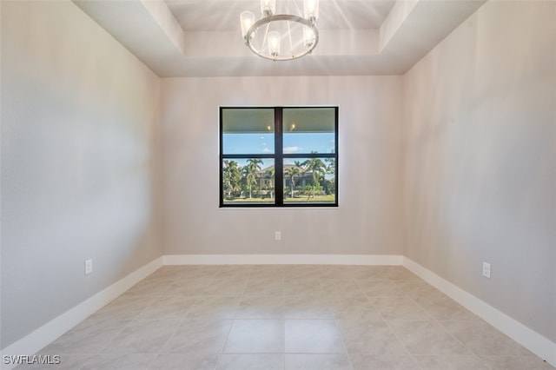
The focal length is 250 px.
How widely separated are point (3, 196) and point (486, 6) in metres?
3.75

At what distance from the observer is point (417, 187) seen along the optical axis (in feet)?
10.0

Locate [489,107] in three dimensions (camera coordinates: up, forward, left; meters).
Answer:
(0.63, 2.01, -1.73)

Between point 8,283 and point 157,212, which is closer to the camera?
point 8,283

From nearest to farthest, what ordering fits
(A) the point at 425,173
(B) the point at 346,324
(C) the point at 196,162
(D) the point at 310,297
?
(B) the point at 346,324 < (D) the point at 310,297 < (A) the point at 425,173 < (C) the point at 196,162

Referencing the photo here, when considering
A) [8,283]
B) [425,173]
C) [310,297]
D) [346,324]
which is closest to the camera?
[8,283]

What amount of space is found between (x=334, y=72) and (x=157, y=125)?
8.15ft

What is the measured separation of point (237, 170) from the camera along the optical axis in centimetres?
358

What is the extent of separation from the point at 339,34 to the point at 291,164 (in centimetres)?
169

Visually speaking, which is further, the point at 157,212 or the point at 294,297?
the point at 157,212

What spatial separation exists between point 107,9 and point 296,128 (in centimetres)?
237

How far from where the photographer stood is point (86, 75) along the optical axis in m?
2.15

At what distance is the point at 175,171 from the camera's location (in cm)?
345

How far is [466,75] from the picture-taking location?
2260 millimetres

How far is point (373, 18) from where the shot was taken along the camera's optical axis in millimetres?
2621

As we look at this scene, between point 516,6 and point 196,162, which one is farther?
point 196,162

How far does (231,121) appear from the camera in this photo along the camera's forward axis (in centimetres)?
357

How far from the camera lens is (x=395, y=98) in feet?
11.1

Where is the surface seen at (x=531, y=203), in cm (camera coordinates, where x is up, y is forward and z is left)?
(-13, 169, -174)

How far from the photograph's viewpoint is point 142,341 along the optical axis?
178 centimetres

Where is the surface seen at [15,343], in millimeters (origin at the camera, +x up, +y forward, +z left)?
(-999, 1554, 1655)

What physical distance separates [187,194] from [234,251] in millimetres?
1030

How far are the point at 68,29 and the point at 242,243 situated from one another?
110 inches
